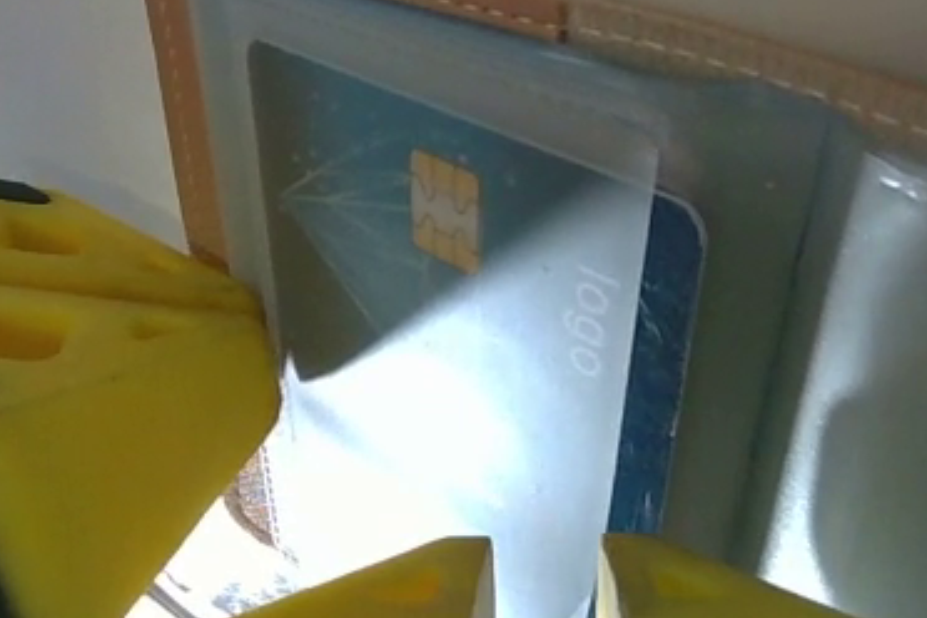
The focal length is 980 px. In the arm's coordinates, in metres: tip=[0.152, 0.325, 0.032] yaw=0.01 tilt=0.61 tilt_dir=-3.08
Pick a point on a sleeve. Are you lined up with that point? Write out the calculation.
Sleeve: pixel (452, 297)
Where the gripper would land if lowered straight down: (607, 516)
Error right in the image ≈ -0.020 m
Error up in the image ≈ 0.019 m
Image right, in the arm's axes = (cos(yaw), sin(yaw)) = (cos(0.01), sin(0.01)) = (1.000, 0.010)
Image up, in the arm's axes = (-sin(yaw), cos(yaw)) = (-0.010, 1.000)
Move = error right × image right + error up × image up = -0.020 × (1.000, 0.010) + 0.019 × (-0.010, 1.000) = (-0.020, 0.019) m
Target = tip + move = (0.152, 0.325) + (-0.020, 0.019) = (0.132, 0.344) m
Length of the move = √((-0.020)² + 0.019²) = 0.028 m
Lined up (within 0.02 m)? 0.028 ≥ 0.02, so no
